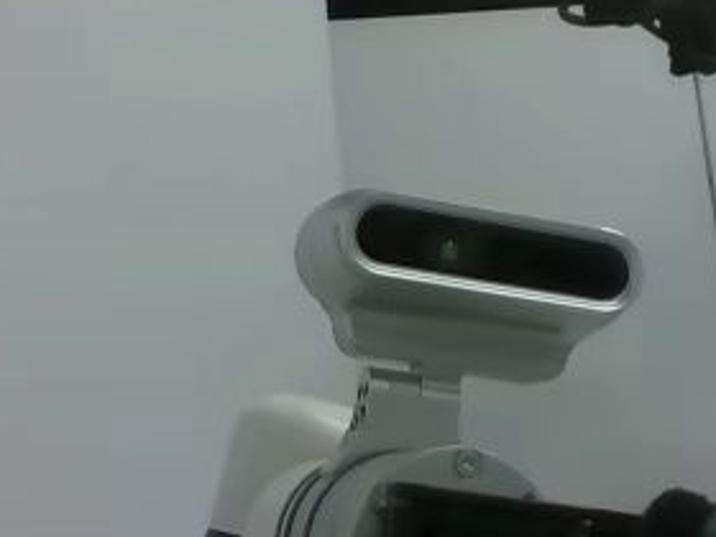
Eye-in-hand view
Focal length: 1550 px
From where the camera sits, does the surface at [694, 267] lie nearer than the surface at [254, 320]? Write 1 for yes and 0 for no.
0
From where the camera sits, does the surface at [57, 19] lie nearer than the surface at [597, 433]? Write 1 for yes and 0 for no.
1
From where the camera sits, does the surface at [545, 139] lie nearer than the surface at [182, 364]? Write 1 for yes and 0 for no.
0
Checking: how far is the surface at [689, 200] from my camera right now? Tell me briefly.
Roughly 1.43 meters from the viewpoint.
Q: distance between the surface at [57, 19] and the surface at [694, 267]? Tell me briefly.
roughly 0.69 meters
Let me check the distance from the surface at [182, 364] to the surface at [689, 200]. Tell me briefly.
approx 0.68 meters
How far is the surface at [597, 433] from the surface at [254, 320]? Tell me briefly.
They're about 0.54 meters apart.
